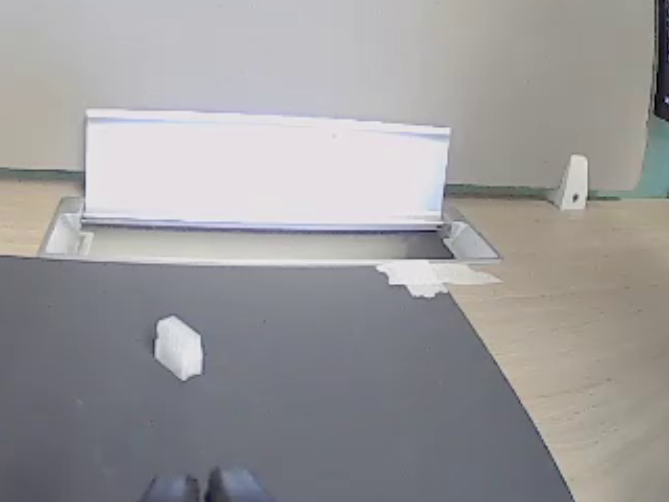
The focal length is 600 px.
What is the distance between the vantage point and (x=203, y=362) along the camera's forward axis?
29.9 cm

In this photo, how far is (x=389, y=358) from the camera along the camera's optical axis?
32.7 cm

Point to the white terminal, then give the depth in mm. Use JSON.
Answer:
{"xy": [178, 346], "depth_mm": 282}

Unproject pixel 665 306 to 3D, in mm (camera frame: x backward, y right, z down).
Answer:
(-411, 322, 68)

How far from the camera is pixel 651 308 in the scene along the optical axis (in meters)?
0.406

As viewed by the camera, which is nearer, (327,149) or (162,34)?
(162,34)

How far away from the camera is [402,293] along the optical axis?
397 millimetres

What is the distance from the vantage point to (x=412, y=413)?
0.285 m

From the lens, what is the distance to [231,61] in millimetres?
458

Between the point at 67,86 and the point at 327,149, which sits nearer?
the point at 67,86

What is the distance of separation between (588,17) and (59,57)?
0.534 m

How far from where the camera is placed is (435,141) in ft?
1.721

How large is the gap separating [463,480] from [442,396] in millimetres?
67

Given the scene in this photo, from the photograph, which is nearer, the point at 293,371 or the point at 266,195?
the point at 293,371

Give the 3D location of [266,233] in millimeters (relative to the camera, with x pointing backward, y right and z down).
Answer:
(-513, -59, -16)

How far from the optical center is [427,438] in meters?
0.267

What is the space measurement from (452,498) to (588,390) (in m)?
0.137

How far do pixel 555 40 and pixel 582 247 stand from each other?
210 millimetres
